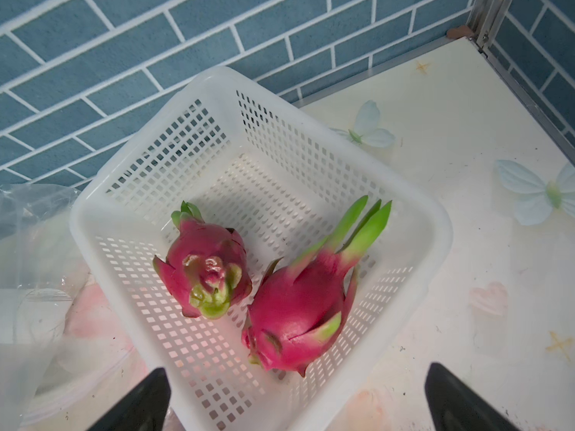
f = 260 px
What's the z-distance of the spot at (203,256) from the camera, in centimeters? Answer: That's 26.0 cm.
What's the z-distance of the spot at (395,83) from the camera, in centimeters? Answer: That's 40.8 cm.
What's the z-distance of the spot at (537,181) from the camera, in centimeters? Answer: That's 31.0 cm.
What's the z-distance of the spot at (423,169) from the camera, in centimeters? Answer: That's 34.9 cm.
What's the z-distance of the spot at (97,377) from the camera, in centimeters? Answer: That's 34.9 cm.
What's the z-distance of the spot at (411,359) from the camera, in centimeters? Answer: That's 27.2 cm.
